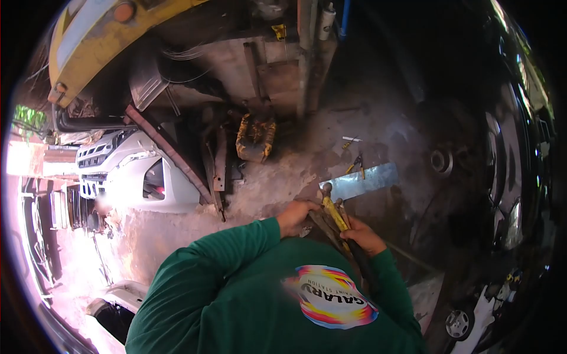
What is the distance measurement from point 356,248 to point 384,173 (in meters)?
1.225

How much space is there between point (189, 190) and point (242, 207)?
0.465 meters

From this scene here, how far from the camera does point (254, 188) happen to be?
1470 millimetres

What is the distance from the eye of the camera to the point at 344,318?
194 millimetres

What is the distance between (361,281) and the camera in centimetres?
38.8

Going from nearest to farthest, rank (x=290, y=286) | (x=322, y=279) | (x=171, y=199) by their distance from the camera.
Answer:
(x=290, y=286) < (x=322, y=279) < (x=171, y=199)

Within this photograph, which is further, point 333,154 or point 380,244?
point 333,154

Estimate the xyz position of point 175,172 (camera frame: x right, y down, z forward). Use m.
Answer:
(-0.746, -0.044, 1.079)

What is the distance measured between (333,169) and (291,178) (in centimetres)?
35.4

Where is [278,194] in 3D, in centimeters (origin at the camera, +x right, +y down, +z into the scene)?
(-5.6, 12.3, 145.3)

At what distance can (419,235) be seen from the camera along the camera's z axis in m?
1.381

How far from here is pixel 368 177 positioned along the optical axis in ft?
4.791

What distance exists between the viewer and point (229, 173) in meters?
1.428

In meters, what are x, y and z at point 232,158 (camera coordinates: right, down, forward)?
(-0.422, -0.167, 1.399)

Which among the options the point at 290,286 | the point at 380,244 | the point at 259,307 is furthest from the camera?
the point at 380,244

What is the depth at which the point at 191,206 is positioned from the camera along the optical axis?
1306mm

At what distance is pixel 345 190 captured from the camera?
1.450 meters

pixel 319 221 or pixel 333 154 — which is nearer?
pixel 319 221

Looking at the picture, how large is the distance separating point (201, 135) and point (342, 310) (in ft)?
4.685

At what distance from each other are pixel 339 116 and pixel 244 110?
0.822m

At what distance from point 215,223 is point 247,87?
1.099 meters

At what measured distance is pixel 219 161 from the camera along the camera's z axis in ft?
4.135
